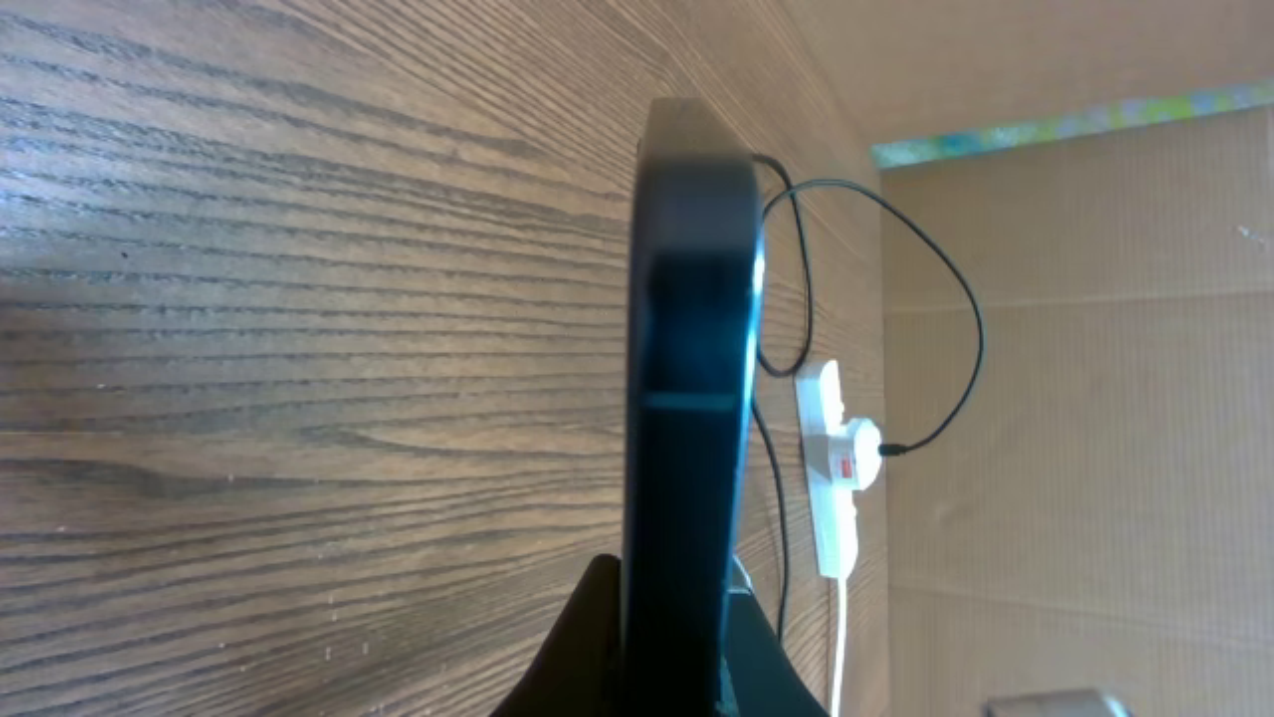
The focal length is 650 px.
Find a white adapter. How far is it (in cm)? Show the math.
Position in the image: (843, 445)
Edge pixels: (806, 473), (881, 464)
Span in pixels = sqrt((881 - 806)^2 + (473 - 464)^2) = 76 px
True span ≈ 6.6 cm
Depth = focal length * true span / span in pixels = 650 * 6.6 / 76 = 56.4 cm
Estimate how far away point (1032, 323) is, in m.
0.861
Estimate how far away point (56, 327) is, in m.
0.139
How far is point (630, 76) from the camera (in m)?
0.348
